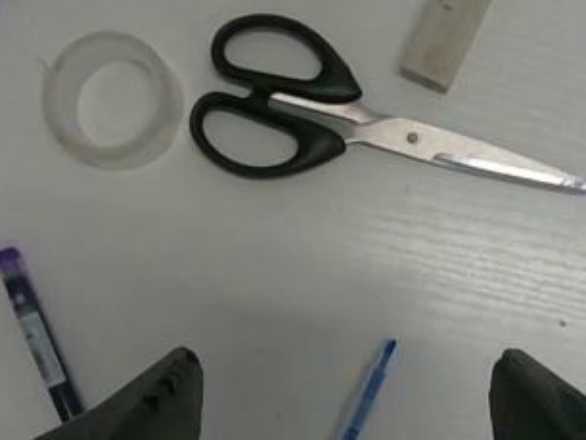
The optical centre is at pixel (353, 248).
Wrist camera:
Give the tape roll's coordinates in the camera frame, in centimeters, with axes x right, y up, z backward.
Answer:
[-9.8, 7.6, -28.9]
